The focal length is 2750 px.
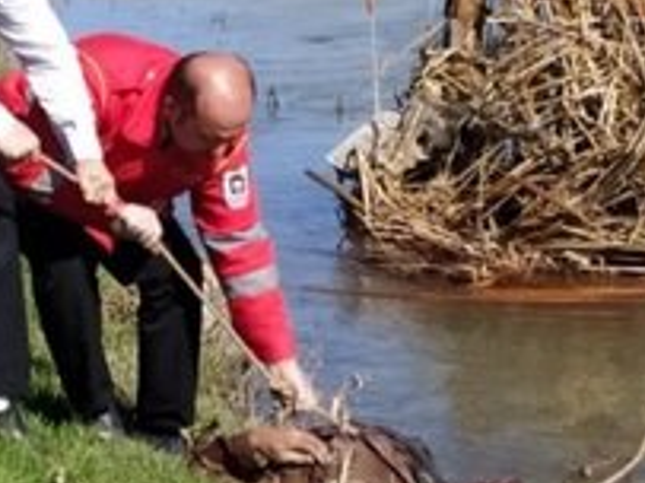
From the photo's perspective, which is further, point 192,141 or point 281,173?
point 281,173

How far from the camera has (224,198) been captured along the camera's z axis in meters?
7.70

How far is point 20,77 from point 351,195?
5.29 metres

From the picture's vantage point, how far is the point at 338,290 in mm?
12175

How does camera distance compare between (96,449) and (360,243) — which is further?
(360,243)

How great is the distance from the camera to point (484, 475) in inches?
367

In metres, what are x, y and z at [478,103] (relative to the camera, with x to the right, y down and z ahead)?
(0.71, -0.63, 12.60)

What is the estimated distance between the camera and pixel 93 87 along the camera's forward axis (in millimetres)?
7652

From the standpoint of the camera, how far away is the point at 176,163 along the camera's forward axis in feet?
25.1

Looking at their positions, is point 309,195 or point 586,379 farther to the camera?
point 309,195

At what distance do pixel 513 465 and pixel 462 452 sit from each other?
8.7 inches

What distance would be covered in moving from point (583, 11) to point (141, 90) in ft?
16.7

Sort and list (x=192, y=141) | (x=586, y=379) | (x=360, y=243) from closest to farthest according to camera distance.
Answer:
(x=192, y=141)
(x=586, y=379)
(x=360, y=243)

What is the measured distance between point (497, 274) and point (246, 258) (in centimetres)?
465

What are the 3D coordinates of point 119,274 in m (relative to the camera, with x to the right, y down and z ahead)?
(-0.59, 0.10, 7.95)

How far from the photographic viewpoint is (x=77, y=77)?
7.48 meters

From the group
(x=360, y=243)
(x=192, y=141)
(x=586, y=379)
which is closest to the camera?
(x=192, y=141)

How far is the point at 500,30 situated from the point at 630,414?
3167 millimetres

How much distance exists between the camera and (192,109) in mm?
7334

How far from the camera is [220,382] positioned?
9467mm

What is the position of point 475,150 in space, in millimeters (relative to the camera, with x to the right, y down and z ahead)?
(704, -418, 12695)

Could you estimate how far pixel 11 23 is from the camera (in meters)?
7.44

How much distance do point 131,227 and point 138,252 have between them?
1.23 ft
